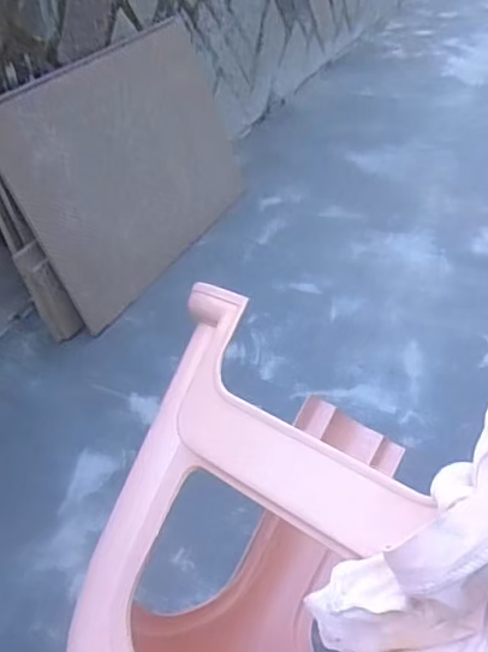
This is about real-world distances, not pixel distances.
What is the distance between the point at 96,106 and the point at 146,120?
140 millimetres

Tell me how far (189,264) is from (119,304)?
21.4 cm

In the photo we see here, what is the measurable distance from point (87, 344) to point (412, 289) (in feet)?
2.28

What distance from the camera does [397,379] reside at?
1223 millimetres

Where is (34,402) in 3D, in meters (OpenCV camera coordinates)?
(-0.371, 0.137, 1.202)

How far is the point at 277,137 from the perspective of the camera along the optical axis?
213.7cm

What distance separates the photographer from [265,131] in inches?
85.03

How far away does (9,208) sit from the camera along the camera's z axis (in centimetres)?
126.3

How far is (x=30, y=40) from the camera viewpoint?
132.9 cm

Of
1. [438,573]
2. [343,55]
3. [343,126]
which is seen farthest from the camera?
[343,55]

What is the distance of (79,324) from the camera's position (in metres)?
1.35

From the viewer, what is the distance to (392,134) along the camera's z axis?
7.016ft

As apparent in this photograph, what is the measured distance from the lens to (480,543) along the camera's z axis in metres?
0.25

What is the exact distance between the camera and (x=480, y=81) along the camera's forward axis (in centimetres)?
242.9

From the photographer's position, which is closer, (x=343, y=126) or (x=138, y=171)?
(x=138, y=171)

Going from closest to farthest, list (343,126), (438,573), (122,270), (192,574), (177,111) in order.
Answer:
(438,573) < (192,574) < (122,270) < (177,111) < (343,126)

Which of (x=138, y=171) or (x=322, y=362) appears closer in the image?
(x=322, y=362)

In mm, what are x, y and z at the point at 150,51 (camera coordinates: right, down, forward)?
(-198, -586, 1537)

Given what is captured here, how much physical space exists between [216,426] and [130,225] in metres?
1.13

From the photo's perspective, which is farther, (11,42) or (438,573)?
(11,42)

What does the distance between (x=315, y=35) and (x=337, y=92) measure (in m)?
0.23

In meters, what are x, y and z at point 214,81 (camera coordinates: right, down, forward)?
(-0.078, -0.669, 1.950)

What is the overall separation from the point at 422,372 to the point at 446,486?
0.99 metres
